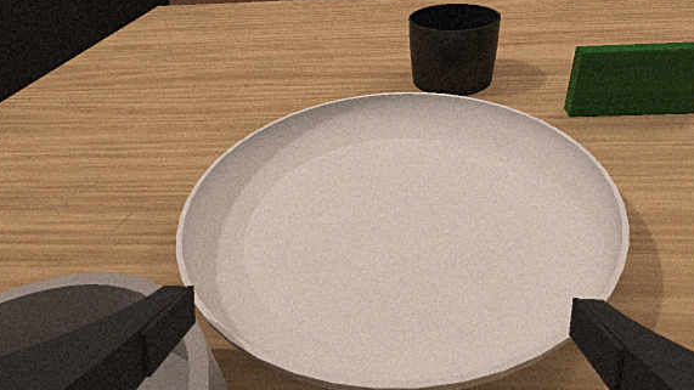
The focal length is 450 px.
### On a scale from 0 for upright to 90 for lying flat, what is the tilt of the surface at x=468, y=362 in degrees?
60 deg

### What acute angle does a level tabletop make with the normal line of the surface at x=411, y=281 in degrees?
90 deg

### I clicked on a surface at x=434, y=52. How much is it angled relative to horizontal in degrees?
88 deg

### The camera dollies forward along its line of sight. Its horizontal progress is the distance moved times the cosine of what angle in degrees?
38 deg

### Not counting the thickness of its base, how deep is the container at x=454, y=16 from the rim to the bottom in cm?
4.4 cm

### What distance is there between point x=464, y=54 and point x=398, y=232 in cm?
15.4 cm

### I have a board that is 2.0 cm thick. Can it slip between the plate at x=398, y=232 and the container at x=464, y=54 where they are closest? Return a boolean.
True

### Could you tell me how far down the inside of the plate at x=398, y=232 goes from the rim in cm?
2.0 cm

